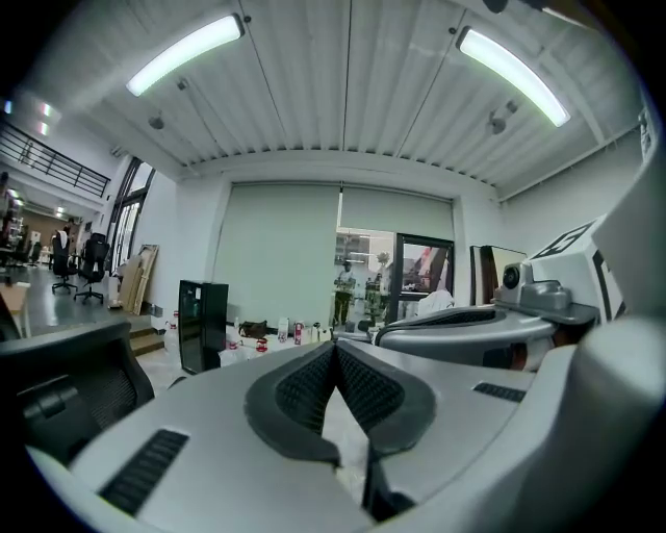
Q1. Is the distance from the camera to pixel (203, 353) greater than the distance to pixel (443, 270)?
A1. No

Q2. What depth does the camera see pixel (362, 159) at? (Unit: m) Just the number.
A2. 1.80

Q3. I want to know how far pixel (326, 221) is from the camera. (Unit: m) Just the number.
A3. 2.07

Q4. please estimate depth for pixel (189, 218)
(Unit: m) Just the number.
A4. 1.87

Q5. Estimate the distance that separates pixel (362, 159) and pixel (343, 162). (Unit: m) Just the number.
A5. 0.26

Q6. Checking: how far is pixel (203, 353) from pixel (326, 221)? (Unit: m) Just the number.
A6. 2.13

